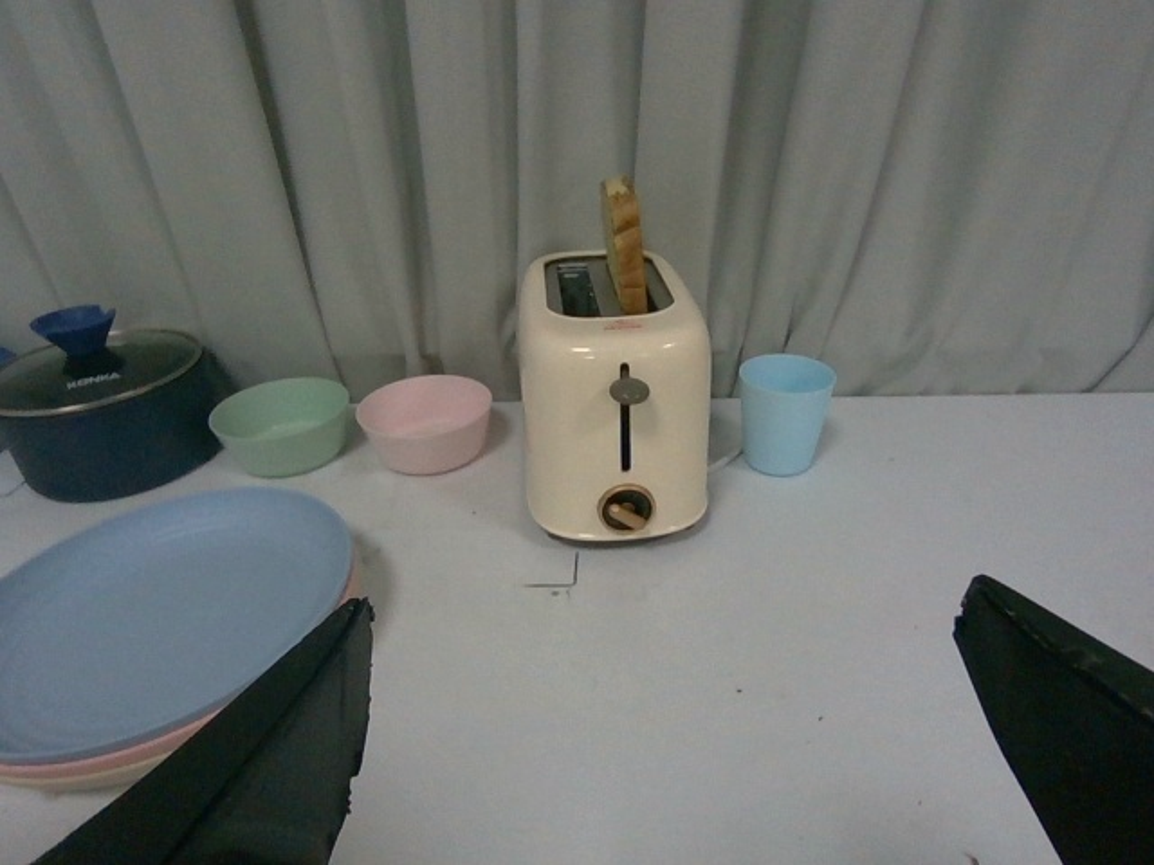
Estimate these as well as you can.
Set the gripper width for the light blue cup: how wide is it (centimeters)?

roughly 6.4 cm

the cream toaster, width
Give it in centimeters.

Close to 12.4 cm.

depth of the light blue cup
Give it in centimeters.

56.0 cm or so.

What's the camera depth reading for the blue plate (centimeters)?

45.9 cm from the camera.

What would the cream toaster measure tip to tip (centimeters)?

I'd put the cream toaster at 18.4 cm.

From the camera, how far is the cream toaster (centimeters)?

Looks like 43.7 cm.

